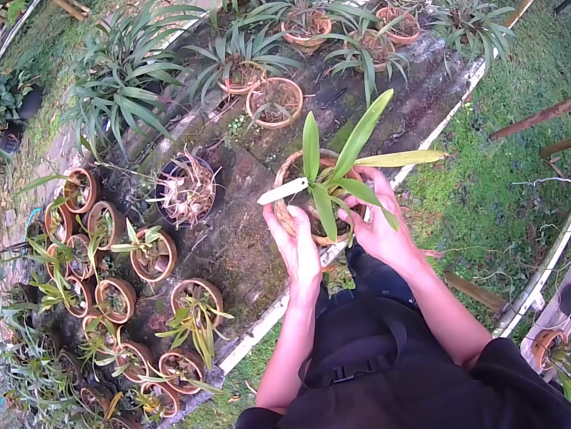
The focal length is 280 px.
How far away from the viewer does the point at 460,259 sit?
1295 mm

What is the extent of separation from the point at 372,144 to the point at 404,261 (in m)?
0.477

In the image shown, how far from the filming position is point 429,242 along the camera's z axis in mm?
1328

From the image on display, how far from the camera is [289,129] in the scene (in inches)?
30.64

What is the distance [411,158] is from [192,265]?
2.151ft

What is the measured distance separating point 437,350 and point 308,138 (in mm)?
327

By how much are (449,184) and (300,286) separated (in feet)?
4.273

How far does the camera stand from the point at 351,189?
31.0 centimetres

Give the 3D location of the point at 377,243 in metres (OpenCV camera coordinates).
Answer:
(0.122, 0.038, 0.351)

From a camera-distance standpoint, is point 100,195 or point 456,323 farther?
point 100,195

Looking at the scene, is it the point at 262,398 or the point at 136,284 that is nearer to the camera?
the point at 262,398

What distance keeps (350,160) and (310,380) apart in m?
0.297

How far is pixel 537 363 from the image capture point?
0.575 meters

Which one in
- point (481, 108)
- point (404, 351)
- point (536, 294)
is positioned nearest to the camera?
point (404, 351)

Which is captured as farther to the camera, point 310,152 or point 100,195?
point 100,195

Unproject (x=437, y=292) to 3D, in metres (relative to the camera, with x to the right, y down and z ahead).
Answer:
(0.206, 0.106, 0.326)

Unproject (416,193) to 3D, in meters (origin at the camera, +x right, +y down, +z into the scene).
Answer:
(0.688, -0.115, 1.336)

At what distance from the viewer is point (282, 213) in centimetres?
38.7

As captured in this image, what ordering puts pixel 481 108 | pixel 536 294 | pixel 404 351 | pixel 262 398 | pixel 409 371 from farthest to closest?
1. pixel 481 108
2. pixel 536 294
3. pixel 262 398
4. pixel 404 351
5. pixel 409 371

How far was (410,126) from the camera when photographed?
2.393 ft

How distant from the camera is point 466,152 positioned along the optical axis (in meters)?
1.256

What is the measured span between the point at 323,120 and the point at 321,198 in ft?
1.723

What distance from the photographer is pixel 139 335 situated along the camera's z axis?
2.599 feet
